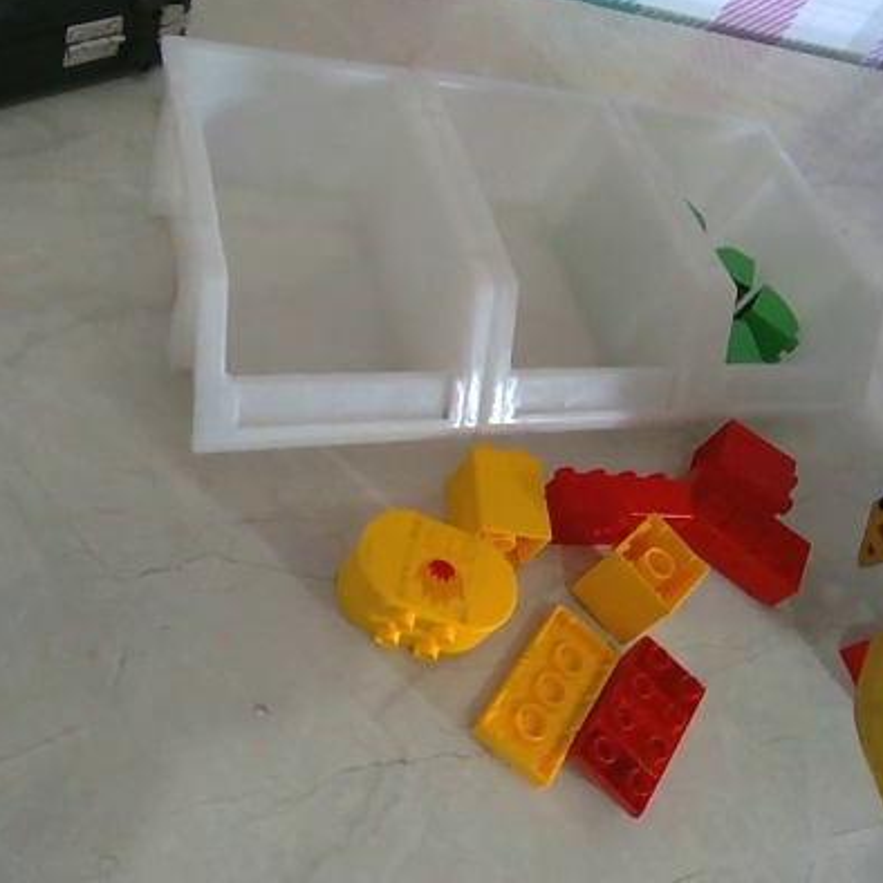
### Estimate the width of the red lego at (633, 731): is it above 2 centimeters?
yes

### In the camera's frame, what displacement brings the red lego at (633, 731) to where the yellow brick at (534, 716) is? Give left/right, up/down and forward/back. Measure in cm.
left by 3.7 centimeters / up by 0.6 centimeters / forward by 0.1 centimeters

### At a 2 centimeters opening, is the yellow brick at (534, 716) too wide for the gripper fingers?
yes

